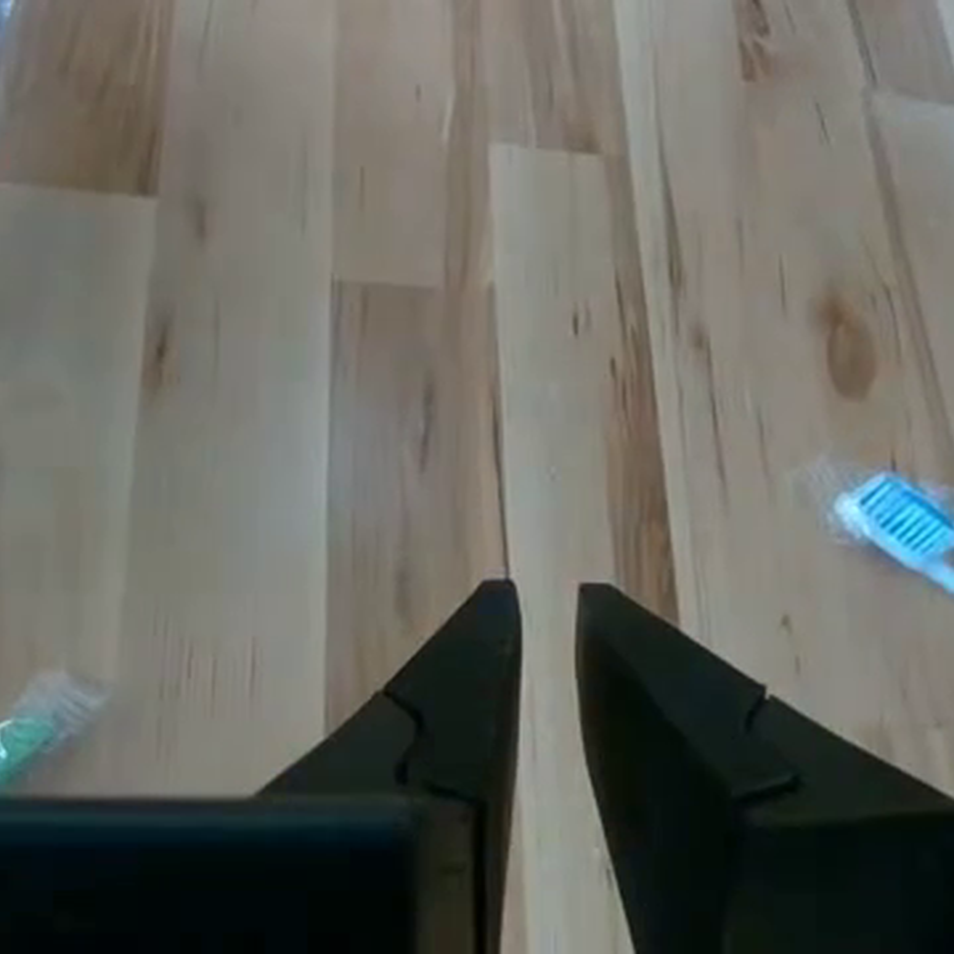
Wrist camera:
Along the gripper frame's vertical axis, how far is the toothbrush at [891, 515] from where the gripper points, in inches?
1.2 inches down
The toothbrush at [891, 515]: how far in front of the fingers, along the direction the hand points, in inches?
4.5 inches
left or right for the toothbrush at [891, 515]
Right
